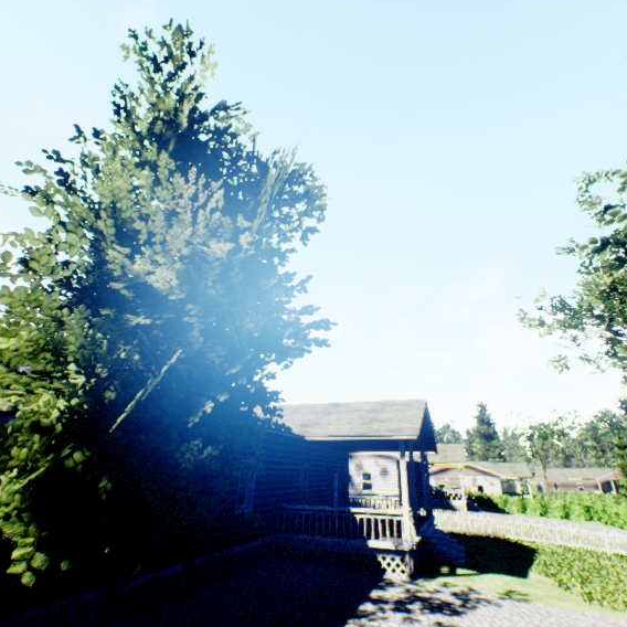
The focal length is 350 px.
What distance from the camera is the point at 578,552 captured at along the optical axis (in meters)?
19.2

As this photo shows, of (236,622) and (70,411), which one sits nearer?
(70,411)

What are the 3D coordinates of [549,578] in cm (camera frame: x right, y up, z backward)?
(873, -979, -1298)

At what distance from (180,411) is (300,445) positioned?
1445 centimetres

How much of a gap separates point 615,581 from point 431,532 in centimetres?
734

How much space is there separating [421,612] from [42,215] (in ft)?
36.9

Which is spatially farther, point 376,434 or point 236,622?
point 376,434

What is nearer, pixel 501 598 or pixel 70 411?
pixel 70 411

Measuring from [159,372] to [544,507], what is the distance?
2168 inches

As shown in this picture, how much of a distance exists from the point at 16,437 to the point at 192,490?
52.0 inches

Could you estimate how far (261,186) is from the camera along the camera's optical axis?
159 inches

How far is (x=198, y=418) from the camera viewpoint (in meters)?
2.88

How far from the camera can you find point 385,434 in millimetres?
12900

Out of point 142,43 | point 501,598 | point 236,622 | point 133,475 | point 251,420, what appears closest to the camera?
point 133,475

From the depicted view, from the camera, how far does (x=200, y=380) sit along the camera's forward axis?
3.38 metres

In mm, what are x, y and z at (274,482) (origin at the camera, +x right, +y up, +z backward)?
(-1484, -6525, -13912)

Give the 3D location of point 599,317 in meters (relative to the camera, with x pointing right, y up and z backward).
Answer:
(20.63, -0.26, -24.57)

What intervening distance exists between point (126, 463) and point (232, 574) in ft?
33.5

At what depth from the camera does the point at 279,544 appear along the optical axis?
13.4 metres

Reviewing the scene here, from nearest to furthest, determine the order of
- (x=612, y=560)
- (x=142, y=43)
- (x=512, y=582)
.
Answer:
(x=142, y=43) → (x=512, y=582) → (x=612, y=560)

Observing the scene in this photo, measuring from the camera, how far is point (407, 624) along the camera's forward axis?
8.12 meters

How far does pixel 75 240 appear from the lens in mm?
3379

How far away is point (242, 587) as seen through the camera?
9550mm
